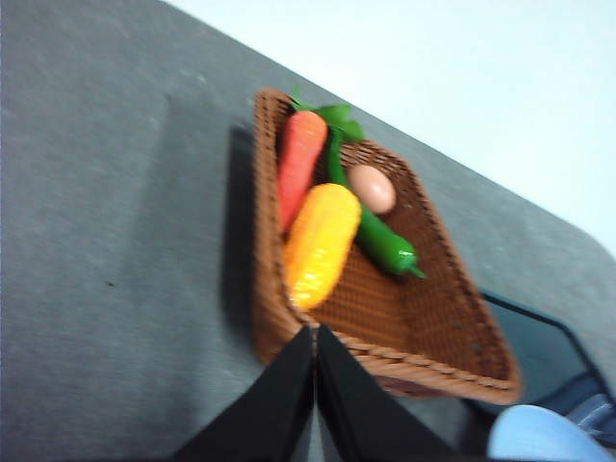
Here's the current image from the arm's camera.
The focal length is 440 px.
To center the gripper's aim on the orange-red tapered carrot, which vertical direction in the camera picture?
=> Up.
What distance is the glossy green vegetable seen at (392, 252) from the robot's fingertips?
=> Approximately 10.3 inches.
gripper pushed 4.4 inches where it points... still short of the wicker basket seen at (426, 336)? (yes/no)
=> Yes.
Figure out the distance from the fingertips to the yellow-orange corn.
=> Approximately 7.2 inches.
Tell me whether the jaws would still fall short of the orange-red tapered carrot once pushed 5.4 inches along their axis. (yes/no)
=> Yes.
To center the gripper on the orange-red tapered carrot, go left or right?
=> Left.
